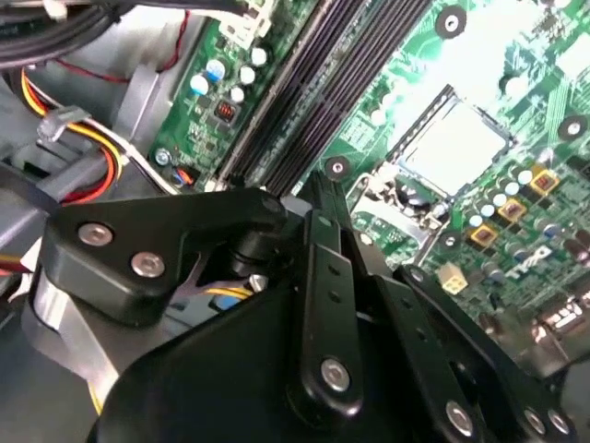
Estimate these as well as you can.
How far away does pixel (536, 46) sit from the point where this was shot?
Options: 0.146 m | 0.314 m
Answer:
0.146 m
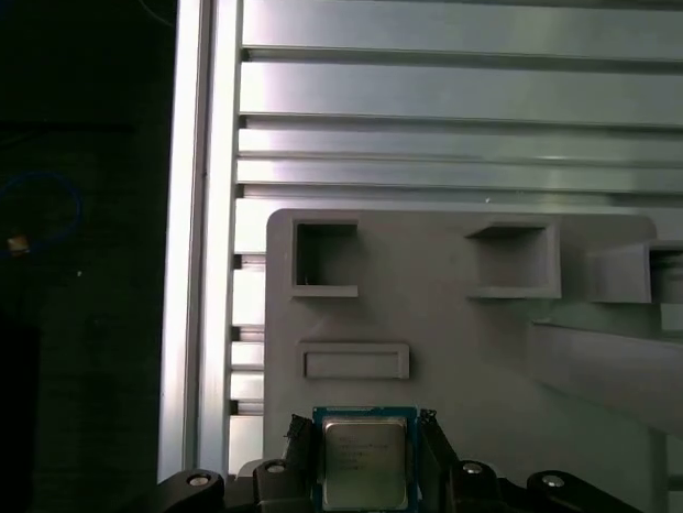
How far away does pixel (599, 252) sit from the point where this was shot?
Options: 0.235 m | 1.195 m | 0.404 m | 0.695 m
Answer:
0.235 m
